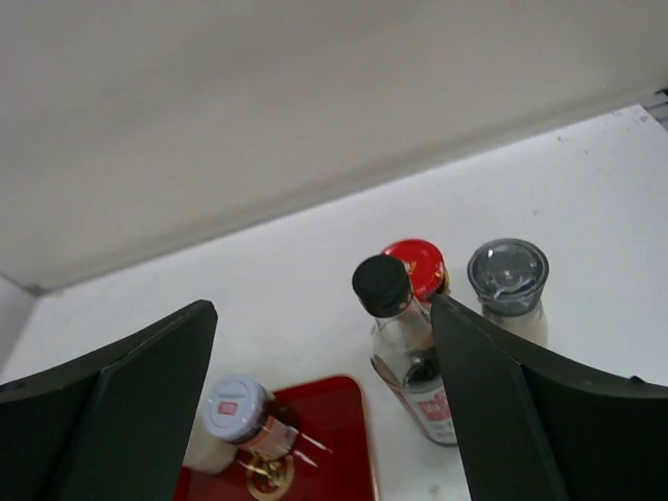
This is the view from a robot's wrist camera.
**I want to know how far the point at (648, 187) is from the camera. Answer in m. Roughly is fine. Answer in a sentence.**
The z-distance from the camera to the point at (648, 187) is 0.47 m.

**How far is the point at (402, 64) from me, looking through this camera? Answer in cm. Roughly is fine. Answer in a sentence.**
From where the picture was taken, the point at (402, 64) is about 53 cm away.

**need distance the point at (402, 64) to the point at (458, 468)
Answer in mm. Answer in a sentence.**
A straight line from the point at (402, 64) to the point at (458, 468) would be 470 mm long.

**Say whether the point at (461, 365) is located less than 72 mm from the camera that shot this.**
no

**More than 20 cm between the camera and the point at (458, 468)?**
yes

